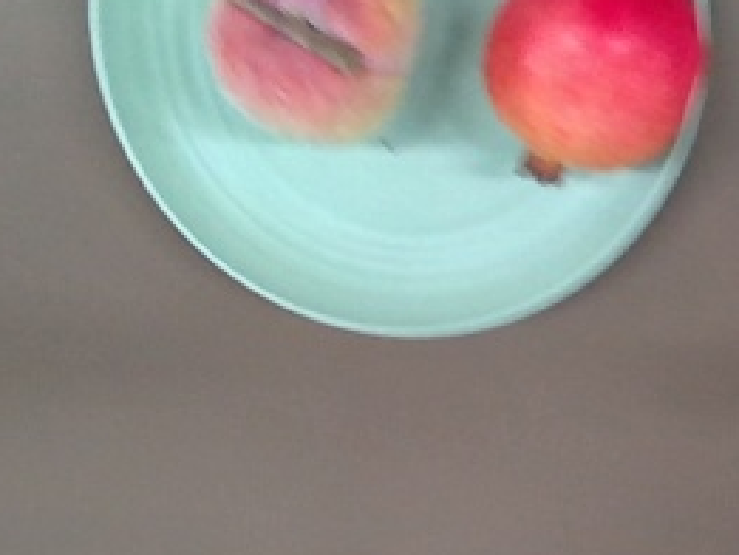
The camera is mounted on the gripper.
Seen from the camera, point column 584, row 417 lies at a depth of 0.473 m.
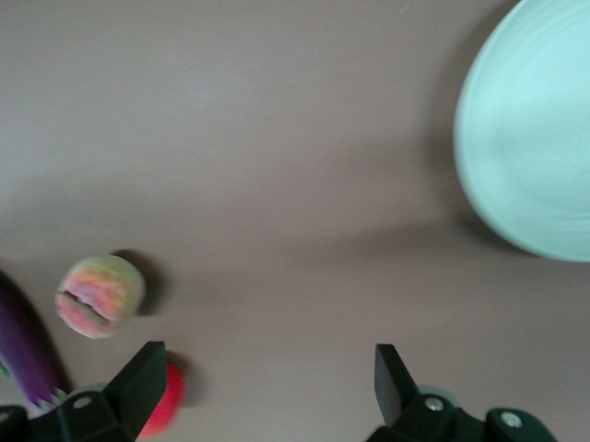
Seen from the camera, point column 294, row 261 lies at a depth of 0.353 m.
